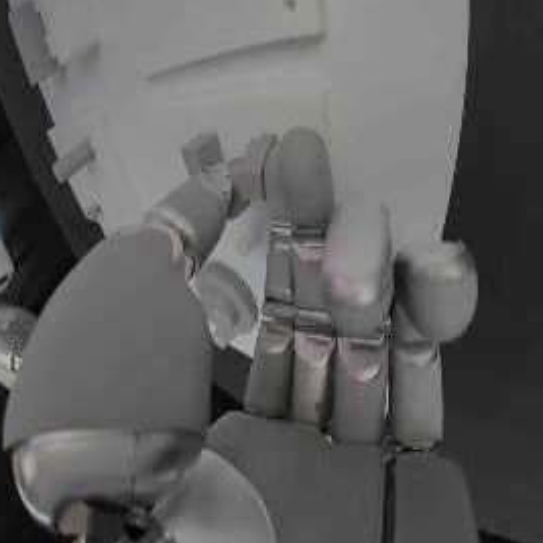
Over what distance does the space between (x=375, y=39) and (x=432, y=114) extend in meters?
0.03

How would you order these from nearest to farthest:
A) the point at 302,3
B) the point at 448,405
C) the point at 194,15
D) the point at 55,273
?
the point at 302,3 < the point at 194,15 < the point at 448,405 < the point at 55,273

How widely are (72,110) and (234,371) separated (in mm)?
303

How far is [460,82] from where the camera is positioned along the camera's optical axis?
75mm

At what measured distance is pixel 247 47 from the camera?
98 millimetres

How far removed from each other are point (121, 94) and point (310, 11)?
0.14 meters

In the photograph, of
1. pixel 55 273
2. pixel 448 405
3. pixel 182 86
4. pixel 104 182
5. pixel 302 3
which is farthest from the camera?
pixel 55 273

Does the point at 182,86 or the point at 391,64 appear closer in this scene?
the point at 391,64

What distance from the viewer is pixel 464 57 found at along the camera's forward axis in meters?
0.07

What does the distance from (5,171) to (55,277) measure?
0.37 metres

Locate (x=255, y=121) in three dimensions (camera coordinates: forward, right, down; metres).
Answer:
(0.116, -0.006, -0.053)

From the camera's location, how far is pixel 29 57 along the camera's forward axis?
0.483ft

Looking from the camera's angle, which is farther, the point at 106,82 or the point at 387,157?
the point at 106,82

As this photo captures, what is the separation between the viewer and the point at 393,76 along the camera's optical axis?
87 mm

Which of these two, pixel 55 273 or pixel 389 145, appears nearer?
pixel 389 145

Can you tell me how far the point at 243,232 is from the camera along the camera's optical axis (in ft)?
0.53

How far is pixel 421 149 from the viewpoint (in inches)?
3.76

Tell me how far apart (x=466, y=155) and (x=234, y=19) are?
3.97 inches

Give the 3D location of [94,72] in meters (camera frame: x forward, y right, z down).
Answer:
(0.158, -0.129, -0.119)

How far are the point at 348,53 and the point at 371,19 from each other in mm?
14

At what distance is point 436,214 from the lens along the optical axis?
10.6 centimetres

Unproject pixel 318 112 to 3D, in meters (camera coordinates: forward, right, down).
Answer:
(0.101, 0.019, -0.049)

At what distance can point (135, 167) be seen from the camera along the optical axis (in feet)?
0.64
